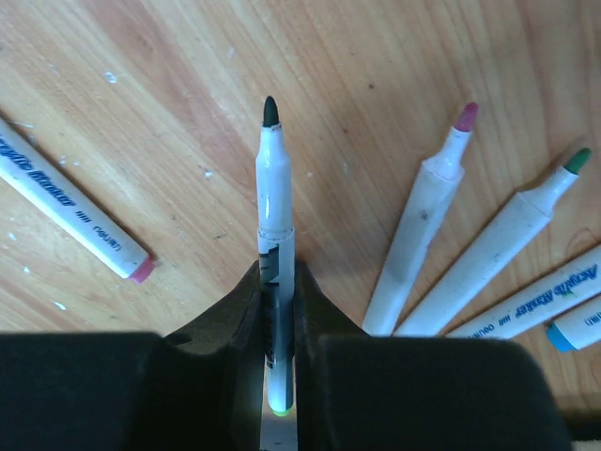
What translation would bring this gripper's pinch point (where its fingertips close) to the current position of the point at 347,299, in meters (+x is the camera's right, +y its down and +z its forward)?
(0.028, 0.014, 0.011)

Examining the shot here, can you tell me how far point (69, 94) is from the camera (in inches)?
4.29

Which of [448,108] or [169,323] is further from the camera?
[169,323]

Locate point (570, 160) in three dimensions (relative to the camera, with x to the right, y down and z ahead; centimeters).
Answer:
(8.0, -1.8, 10.6)

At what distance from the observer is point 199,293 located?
16.6cm

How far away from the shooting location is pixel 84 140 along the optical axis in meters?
0.12

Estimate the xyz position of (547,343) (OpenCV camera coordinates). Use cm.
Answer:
(11.8, 5.7, 17.0)

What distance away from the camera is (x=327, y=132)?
0.362 ft

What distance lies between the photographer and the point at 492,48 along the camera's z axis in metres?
0.09

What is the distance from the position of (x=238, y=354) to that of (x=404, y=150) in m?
0.08

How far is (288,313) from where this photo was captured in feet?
0.36

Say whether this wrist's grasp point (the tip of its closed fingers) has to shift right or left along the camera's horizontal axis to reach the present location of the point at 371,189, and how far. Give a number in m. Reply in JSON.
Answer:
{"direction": "right", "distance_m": 0.031}

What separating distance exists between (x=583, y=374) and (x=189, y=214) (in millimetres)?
208

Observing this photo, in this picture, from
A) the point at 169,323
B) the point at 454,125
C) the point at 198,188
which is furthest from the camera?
the point at 169,323

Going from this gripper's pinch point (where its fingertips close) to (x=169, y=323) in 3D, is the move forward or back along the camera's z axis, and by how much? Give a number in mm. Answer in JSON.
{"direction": "forward", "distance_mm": 34}

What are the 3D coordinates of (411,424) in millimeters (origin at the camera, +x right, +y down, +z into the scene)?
(9, 16, 29)

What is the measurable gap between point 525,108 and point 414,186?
0.120 feet

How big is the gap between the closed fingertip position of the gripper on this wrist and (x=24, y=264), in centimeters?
11.7

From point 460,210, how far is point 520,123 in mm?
33

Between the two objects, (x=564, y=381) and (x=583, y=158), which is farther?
(x=564, y=381)

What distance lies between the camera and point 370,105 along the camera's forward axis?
10.4cm

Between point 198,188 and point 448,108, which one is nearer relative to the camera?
point 448,108

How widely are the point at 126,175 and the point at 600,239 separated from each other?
0.17 metres

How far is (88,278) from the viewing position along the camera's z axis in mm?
165

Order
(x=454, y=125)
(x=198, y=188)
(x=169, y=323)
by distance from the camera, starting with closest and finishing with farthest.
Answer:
(x=454, y=125) < (x=198, y=188) < (x=169, y=323)

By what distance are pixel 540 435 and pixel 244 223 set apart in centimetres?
11.6

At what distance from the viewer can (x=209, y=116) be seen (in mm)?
110
